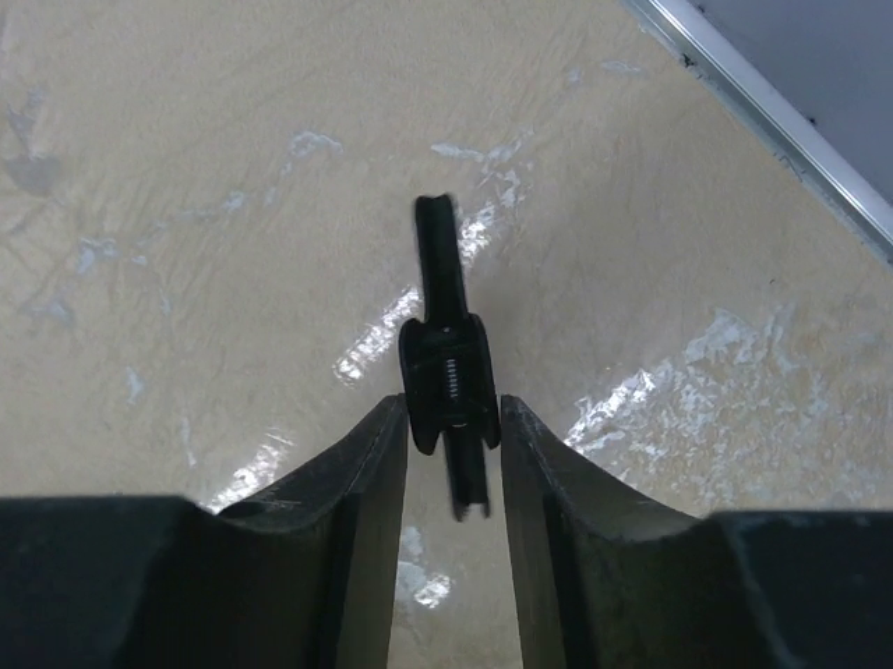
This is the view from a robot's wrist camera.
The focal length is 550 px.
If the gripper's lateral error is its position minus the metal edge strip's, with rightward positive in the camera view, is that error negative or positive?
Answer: negative
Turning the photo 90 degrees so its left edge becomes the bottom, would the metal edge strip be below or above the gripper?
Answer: above
